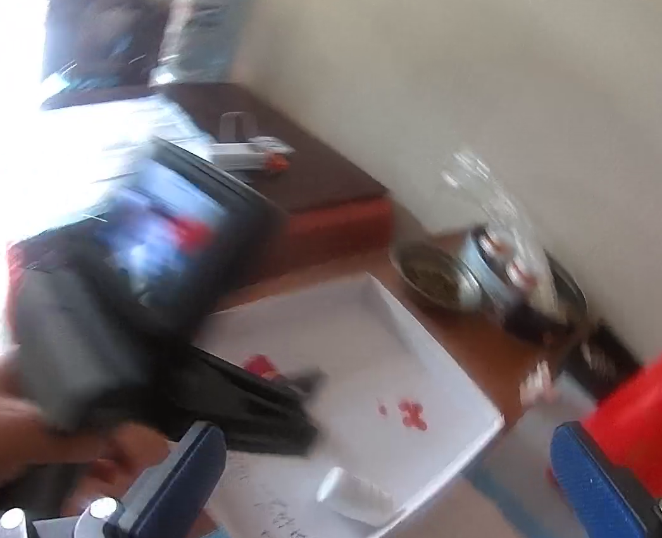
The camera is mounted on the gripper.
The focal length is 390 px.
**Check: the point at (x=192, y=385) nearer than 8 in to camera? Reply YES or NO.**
YES

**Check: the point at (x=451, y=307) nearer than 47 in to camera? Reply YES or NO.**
YES

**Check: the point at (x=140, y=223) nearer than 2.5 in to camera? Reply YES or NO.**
NO

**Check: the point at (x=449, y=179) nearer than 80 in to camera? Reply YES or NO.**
YES

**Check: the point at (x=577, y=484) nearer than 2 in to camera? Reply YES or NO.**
NO

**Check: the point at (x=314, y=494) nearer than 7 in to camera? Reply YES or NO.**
NO

